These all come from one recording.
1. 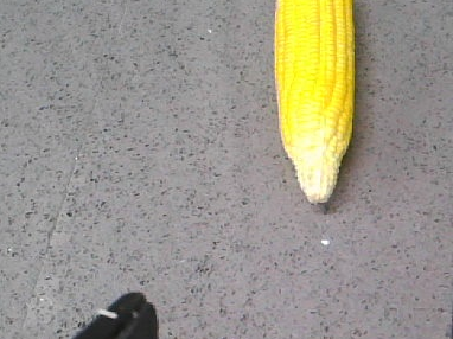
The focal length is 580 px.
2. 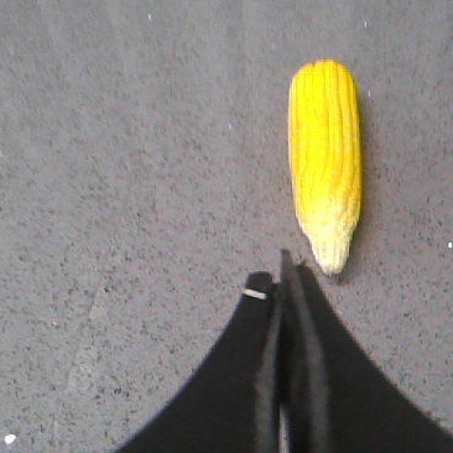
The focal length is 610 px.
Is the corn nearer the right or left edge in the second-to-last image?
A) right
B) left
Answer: A)
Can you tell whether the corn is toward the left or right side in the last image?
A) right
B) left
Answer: A)
